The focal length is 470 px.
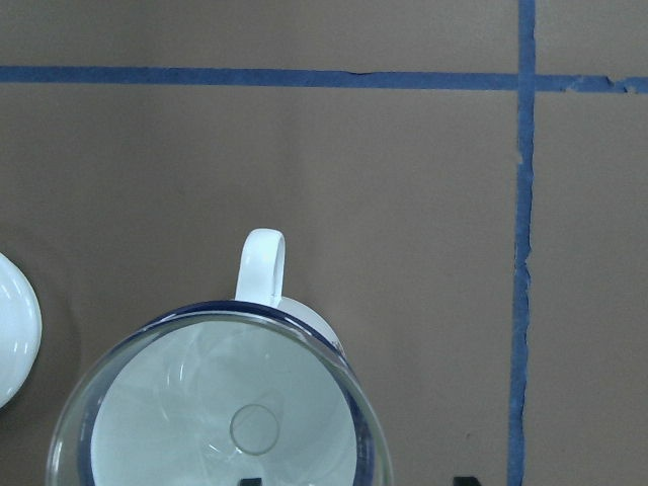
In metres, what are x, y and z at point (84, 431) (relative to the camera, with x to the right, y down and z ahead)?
(-0.088, 0.068, 0.172)

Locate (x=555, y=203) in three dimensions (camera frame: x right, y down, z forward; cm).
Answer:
(13.2, -2.4, 26.9)

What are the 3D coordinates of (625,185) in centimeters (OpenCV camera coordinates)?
(17.2, -3.4, 26.8)

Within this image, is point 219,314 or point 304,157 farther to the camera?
point 304,157

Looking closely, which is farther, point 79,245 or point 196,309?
point 79,245

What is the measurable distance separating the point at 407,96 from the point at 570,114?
94 mm

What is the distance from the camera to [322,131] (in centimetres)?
27.0

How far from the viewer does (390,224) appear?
0.270m

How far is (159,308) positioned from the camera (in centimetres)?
27.1

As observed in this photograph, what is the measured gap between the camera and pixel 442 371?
0.269 m

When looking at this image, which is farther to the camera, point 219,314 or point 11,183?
point 11,183

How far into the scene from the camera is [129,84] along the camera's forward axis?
27.2 cm

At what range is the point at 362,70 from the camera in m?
0.270

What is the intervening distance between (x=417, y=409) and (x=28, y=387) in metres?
0.225

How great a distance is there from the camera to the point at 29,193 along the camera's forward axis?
10.71 inches

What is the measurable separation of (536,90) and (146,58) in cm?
22.5

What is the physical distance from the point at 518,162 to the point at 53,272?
0.904 ft

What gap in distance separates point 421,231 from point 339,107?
0.279 ft

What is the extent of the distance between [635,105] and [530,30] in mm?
74

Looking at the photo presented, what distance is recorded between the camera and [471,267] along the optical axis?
269mm

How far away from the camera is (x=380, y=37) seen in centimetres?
27.0
